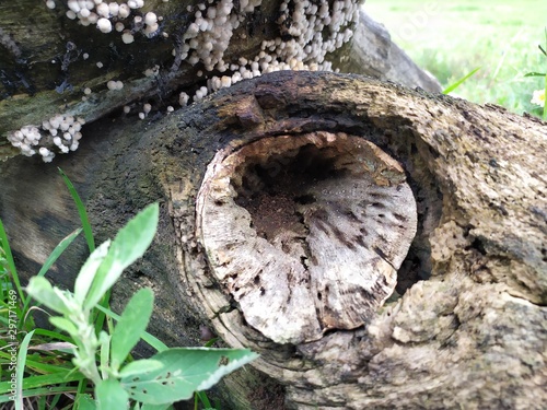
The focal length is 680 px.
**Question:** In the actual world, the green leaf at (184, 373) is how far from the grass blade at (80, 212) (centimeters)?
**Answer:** 15.3 cm

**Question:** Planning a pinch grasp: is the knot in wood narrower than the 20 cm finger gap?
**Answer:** yes

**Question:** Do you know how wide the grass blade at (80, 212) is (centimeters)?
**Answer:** 0.5 cm

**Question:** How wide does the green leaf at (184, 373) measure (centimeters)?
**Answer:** 2.0 cm

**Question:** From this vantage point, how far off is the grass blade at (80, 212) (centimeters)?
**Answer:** 39.2 cm

